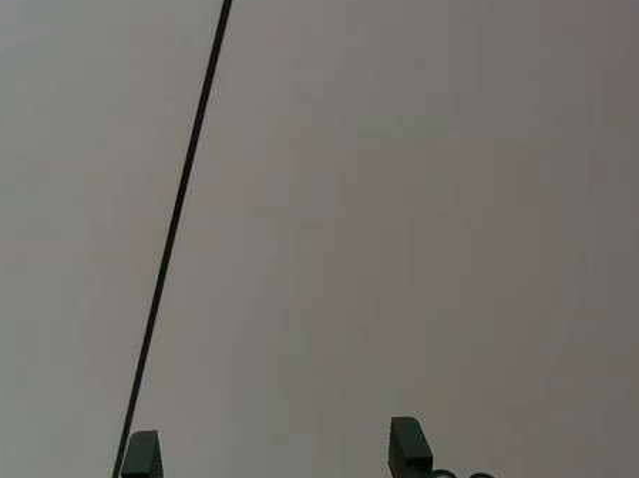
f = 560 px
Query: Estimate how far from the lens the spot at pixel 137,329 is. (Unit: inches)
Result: roughly 10.7 in
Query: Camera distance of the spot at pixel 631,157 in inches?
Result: roughly 10.1 in
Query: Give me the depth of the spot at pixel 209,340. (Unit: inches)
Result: roughly 11.0 in
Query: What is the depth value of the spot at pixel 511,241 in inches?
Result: roughly 10.4 in
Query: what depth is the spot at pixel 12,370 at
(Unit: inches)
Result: roughly 10.8 in
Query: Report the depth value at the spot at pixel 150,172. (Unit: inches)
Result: roughly 9.8 in
